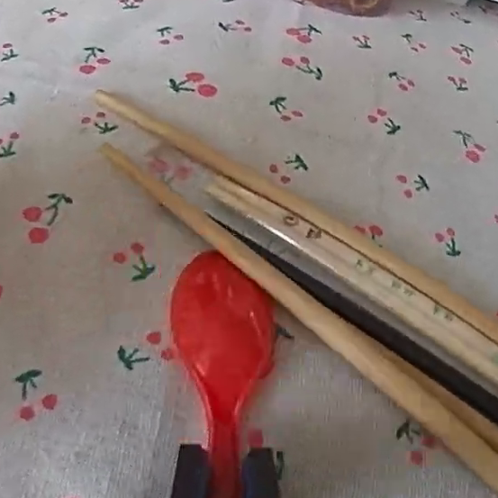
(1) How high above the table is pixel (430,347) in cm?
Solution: Pixel (430,347) is 0.0 cm above the table.
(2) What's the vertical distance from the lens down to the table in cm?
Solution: The lens's height over the table is 12.8 cm.
